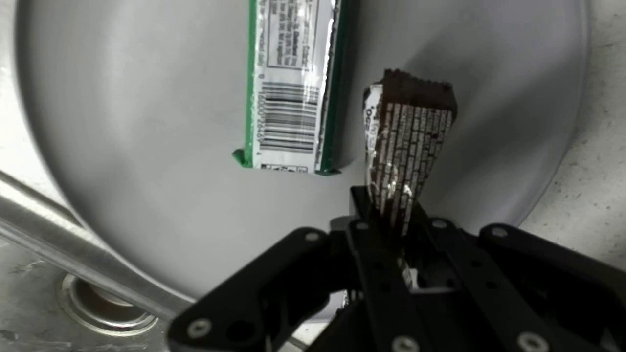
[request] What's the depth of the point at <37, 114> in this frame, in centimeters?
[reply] 17.0 cm
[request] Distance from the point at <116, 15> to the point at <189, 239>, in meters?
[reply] 0.126 m
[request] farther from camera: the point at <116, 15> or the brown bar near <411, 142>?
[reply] The point at <116, 15>
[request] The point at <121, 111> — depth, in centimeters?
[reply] 18.2 cm
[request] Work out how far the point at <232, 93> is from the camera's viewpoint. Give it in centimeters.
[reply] 18.0 cm
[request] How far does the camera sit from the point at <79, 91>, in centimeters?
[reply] 17.3 cm
